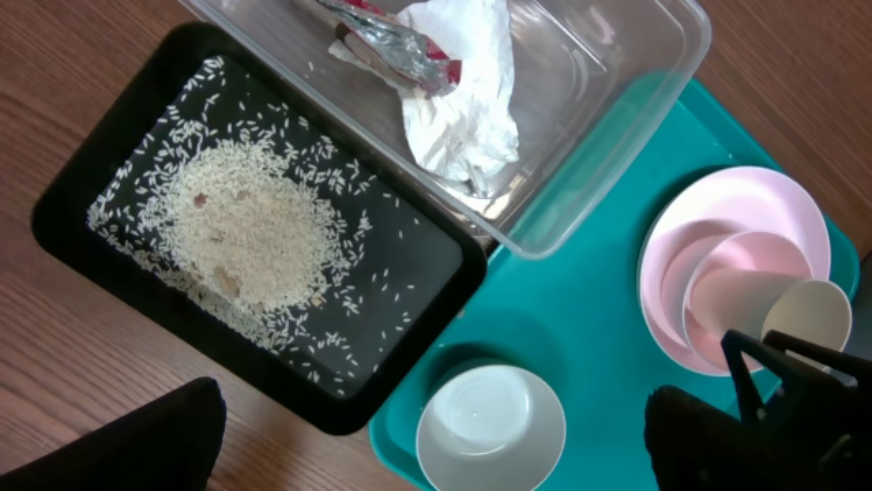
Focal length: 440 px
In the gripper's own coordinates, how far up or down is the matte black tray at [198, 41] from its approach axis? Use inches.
2.6 up
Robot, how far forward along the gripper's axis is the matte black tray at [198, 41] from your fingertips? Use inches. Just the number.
10.9
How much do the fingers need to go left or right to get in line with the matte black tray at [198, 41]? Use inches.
6.8 left
